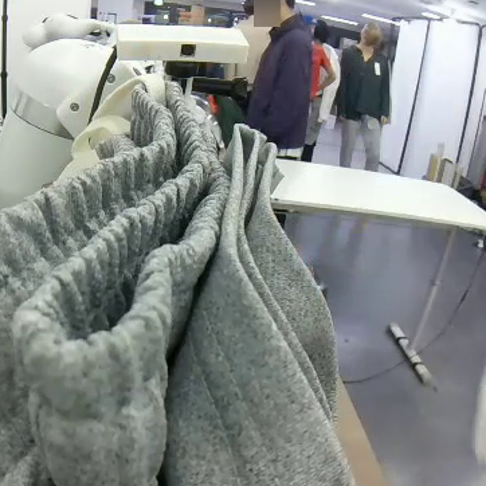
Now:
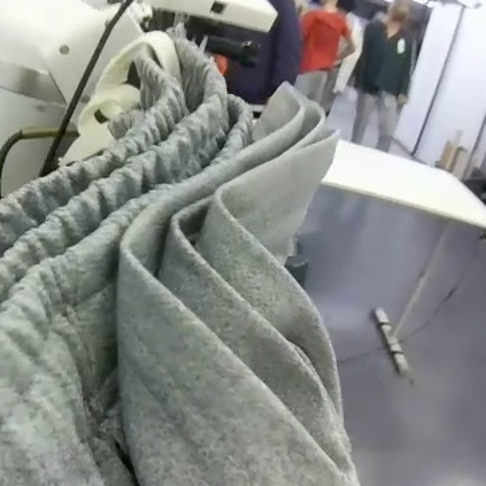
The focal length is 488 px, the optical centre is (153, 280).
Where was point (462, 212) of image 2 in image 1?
[466, 219]
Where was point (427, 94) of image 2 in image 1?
[405, 112]
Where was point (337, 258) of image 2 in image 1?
[345, 282]
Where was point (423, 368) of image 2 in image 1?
[444, 375]
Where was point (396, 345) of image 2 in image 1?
[416, 357]
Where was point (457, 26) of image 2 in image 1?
[425, 41]
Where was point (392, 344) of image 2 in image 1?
[412, 356]
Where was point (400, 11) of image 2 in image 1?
[373, 34]
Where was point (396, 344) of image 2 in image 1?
[416, 356]
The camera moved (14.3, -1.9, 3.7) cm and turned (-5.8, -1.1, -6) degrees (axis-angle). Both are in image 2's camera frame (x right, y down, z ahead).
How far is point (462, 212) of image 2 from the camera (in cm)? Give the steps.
Same point in image 1: (466, 219)
Lens distortion: too large to triangulate
Depth by eye ~ 159.0 cm
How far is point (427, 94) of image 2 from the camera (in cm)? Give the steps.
Same point in image 1: (405, 112)
Lens distortion: too large to triangulate
Depth by eye ~ 475.4 cm
